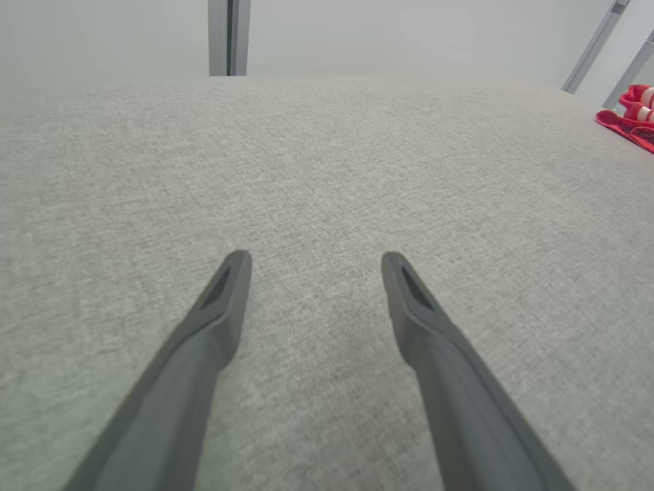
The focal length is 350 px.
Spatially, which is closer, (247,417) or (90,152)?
(247,417)

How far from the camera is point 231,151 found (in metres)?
0.172

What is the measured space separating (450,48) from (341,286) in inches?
32.32

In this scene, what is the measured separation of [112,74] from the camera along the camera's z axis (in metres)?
0.475

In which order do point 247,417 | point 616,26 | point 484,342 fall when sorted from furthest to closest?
point 616,26
point 484,342
point 247,417

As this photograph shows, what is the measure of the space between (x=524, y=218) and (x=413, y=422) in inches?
5.06

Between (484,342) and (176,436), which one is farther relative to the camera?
(484,342)

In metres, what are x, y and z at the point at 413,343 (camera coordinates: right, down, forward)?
(0.019, 0.022, 0.078)

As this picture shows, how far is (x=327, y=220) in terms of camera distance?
0.482ft

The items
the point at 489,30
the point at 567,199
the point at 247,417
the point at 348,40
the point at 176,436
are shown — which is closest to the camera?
the point at 176,436

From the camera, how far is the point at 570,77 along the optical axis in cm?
103.9

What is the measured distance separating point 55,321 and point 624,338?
7.72 inches

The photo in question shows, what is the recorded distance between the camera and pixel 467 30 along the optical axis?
742mm

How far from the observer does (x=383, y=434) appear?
91 millimetres

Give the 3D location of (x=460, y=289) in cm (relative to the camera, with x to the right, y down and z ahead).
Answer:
(5.1, 1.7, 13.3)

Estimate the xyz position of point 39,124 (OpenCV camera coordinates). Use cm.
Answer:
(-14.4, -6.0, 16.7)

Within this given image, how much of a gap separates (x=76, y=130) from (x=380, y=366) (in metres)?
0.180

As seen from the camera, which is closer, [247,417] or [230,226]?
[247,417]

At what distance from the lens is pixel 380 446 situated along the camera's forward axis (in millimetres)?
89

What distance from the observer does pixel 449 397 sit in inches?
2.44

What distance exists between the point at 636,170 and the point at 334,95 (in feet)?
0.805

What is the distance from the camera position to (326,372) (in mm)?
100

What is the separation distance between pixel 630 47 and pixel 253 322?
1.357 m
